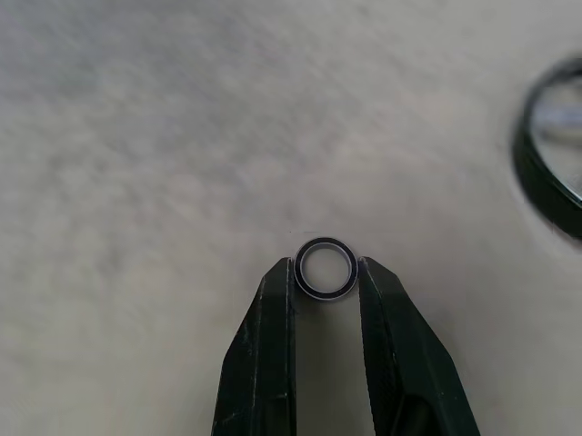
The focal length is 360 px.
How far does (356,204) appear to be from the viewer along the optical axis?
0.383 feet

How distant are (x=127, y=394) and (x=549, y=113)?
168mm

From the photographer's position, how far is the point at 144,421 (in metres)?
0.090

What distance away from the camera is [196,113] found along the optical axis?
127mm

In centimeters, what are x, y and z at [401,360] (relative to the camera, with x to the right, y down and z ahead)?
(2.1, 2.6, 6.6)

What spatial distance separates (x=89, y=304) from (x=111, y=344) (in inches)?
0.53

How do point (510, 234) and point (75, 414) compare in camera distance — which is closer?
point (75, 414)

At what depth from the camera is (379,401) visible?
0.239 feet

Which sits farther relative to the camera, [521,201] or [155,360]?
[521,201]

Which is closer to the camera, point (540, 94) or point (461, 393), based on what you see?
point (461, 393)

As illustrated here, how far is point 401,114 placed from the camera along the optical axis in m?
0.133

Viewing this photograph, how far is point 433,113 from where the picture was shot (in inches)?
5.25

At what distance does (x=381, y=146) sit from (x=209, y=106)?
0.063 metres

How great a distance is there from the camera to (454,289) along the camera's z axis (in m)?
0.106

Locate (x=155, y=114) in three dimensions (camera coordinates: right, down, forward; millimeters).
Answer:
(-46, -36, 125)

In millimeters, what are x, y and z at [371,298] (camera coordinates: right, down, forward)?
(19, 19, 82)

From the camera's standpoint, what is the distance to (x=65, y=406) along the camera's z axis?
0.296 feet

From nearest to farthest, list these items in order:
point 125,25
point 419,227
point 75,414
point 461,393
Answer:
point 461,393
point 75,414
point 419,227
point 125,25

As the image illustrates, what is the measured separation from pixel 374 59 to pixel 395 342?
115 mm

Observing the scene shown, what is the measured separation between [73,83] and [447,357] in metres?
0.146

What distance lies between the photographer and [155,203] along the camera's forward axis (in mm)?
113

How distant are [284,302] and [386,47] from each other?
118mm

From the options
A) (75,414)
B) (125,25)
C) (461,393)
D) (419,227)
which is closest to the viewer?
(461,393)
